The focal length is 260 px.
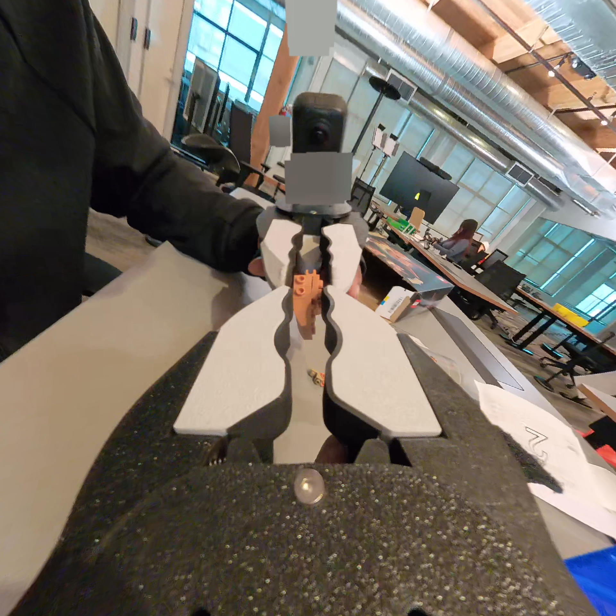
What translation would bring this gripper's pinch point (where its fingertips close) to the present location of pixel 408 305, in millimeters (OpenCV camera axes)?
(182, 6, 323)

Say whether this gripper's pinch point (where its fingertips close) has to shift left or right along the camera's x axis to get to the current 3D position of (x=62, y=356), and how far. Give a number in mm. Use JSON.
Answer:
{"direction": "left", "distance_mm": 167}

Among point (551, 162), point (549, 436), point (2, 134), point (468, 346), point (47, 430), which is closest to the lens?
point (47, 430)

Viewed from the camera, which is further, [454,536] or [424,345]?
[424,345]

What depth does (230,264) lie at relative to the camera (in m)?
0.343

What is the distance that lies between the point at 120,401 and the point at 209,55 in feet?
20.065

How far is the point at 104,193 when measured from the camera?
0.319 meters

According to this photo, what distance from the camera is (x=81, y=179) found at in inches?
9.21

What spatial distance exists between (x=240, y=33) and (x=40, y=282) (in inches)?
245.37

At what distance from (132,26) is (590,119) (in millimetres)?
5870

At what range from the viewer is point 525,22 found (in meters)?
3.000

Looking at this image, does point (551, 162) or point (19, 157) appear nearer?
point (19, 157)

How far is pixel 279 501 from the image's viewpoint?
0.156ft

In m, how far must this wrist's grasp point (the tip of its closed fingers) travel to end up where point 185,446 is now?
0.098

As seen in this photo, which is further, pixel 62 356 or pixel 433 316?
pixel 433 316

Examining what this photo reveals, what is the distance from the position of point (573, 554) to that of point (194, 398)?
1.253ft

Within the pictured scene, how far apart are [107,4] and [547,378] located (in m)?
6.159

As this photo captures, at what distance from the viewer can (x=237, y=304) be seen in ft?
1.022

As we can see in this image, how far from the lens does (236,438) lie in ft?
0.205

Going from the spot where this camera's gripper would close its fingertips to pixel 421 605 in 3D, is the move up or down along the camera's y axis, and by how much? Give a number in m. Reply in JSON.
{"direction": "down", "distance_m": 0.052}

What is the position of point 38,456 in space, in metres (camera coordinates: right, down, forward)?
(-0.138, 0.076, 0.132)

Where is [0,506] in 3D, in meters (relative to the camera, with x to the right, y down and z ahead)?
(-0.136, 0.088, 0.114)

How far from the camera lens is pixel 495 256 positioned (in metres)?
3.538

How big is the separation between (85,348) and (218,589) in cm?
20.9

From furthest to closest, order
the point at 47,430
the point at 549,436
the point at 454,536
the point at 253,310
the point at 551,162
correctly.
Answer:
the point at 551,162, the point at 549,436, the point at 47,430, the point at 253,310, the point at 454,536

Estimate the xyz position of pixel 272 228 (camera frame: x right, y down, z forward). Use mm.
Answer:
(-29, -65, 212)

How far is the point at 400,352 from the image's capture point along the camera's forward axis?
0.285 ft
